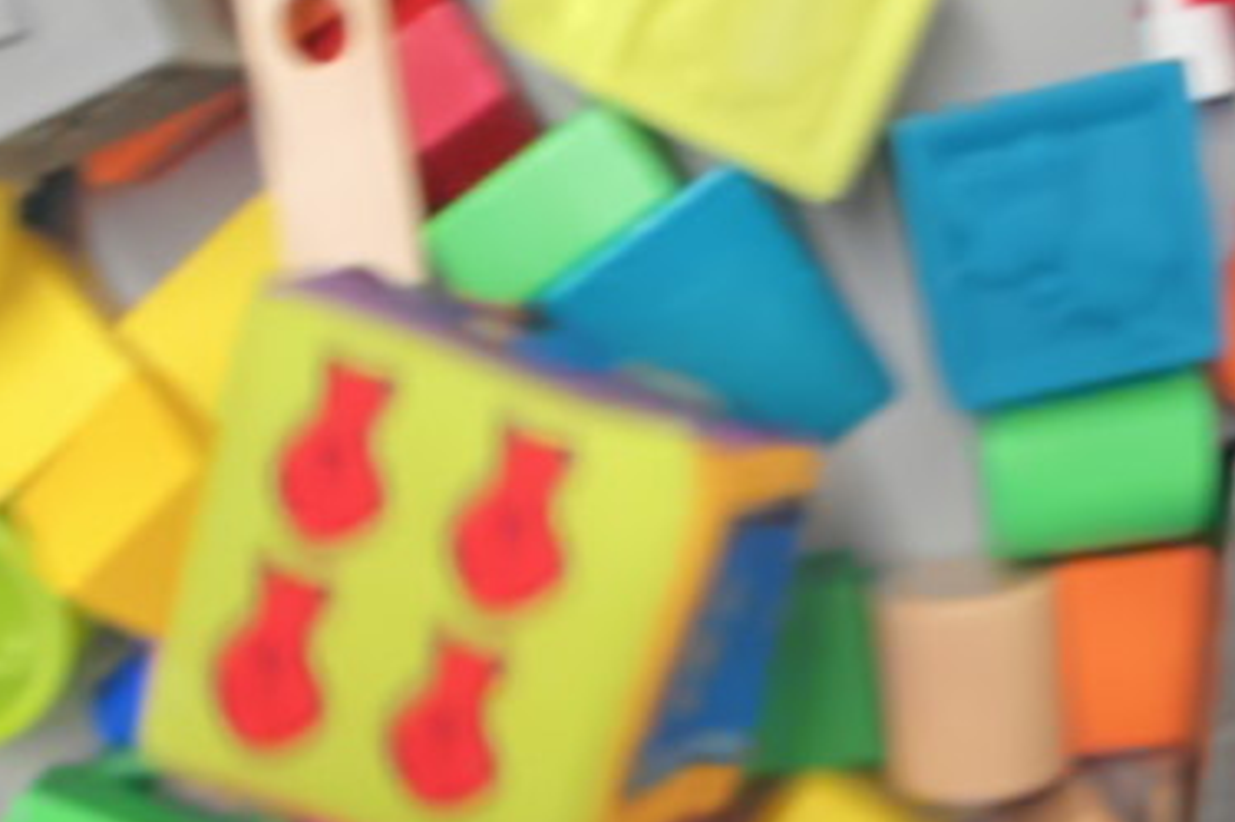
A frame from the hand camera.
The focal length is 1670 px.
How wide is the blue block at column 1055, row 199 from the gripper's point of view?
A) 14.3 cm
B) 5.4 cm
C) 8.8 cm
D) 23.2 cm
B
Quick one: depth of the blue block at column 1055, row 199?
A) 31.2 cm
B) 68.1 cm
A
